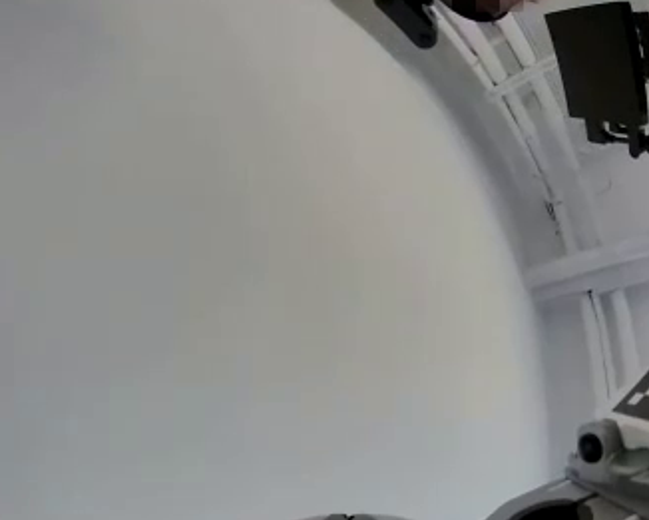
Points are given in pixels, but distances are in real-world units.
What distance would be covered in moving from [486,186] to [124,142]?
180.0cm

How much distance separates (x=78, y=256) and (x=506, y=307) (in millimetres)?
1476

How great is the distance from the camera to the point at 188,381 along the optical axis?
0.323 metres

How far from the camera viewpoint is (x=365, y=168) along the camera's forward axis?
2.604 ft

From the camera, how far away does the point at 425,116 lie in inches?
53.25

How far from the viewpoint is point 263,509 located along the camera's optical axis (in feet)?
0.975

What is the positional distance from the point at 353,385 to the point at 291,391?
0.131 meters

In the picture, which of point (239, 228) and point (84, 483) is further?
point (239, 228)

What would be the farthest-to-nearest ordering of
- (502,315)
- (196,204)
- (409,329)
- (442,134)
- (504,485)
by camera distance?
(442,134) → (502,315) → (504,485) → (409,329) → (196,204)

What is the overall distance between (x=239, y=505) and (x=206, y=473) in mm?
64

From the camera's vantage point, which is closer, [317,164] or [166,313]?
[166,313]

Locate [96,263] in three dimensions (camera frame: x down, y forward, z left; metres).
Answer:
(-0.010, 0.316, 0.266)

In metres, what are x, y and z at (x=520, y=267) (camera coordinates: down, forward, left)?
(-0.010, 1.683, -1.198)

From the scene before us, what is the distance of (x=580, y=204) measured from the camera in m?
1.698

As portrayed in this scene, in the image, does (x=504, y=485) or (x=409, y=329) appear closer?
(x=409, y=329)

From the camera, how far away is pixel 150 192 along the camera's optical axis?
1.310 feet

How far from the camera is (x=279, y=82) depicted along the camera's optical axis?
708 millimetres

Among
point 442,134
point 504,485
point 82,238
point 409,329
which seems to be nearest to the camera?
point 82,238

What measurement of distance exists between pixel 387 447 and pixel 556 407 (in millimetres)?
1717

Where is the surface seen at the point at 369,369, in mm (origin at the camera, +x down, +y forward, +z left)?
(200, 526, -84)

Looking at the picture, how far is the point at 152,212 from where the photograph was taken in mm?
390

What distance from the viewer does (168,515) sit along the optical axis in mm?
231

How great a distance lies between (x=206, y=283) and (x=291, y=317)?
0.461 feet
